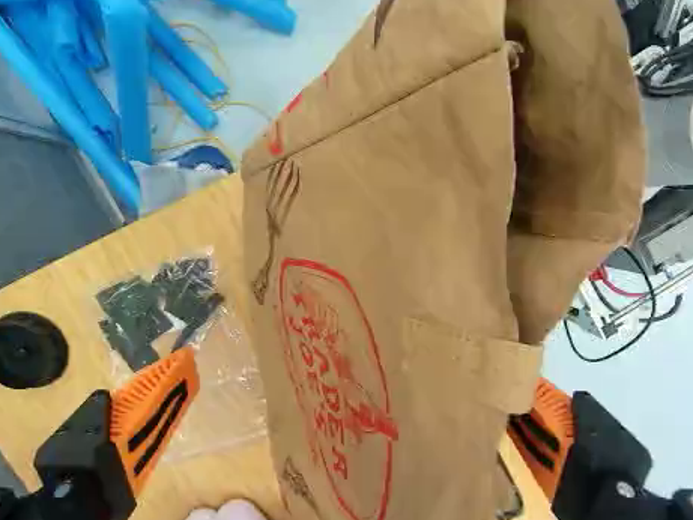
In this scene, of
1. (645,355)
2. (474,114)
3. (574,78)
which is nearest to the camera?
(474,114)

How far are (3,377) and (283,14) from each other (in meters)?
0.997

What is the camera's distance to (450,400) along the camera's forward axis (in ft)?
0.392

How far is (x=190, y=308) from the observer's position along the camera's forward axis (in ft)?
1.315

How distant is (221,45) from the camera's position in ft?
3.360

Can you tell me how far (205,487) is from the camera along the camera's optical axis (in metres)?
0.431

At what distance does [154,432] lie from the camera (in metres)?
0.133

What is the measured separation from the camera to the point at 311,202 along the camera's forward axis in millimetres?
189

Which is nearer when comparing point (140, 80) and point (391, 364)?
point (391, 364)

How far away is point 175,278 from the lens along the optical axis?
0.397m

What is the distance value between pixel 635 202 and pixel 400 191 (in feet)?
0.233

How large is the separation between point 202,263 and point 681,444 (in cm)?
174.0

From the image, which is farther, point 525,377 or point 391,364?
point 391,364

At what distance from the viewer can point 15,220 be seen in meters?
0.662

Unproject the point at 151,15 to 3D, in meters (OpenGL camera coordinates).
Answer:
(-0.501, 0.624, -0.939)

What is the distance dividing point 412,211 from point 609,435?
0.323ft

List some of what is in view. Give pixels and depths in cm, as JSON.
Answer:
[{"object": "bag", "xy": [411, 209], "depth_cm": 12.6}]

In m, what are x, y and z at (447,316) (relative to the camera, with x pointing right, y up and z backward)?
(0.033, -0.019, -0.118)
